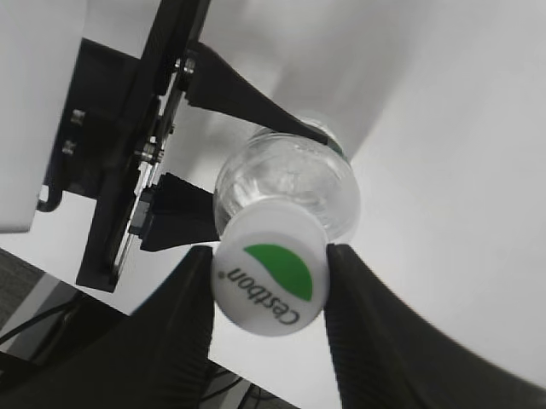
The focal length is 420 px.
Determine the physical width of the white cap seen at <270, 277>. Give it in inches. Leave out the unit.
1.2
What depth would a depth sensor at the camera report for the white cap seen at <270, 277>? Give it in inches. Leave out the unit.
4.2
